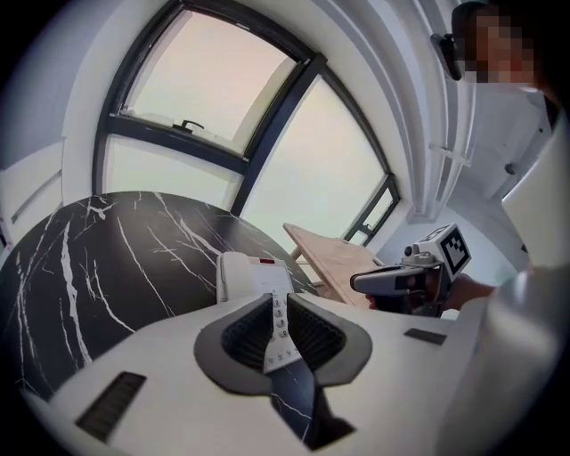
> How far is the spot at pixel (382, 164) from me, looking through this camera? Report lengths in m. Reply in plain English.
Estimated at 1.4 m.
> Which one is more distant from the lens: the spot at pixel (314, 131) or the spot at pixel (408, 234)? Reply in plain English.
The spot at pixel (408, 234).
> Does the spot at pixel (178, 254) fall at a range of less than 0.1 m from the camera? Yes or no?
no
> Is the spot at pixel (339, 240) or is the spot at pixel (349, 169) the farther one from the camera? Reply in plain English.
the spot at pixel (349, 169)
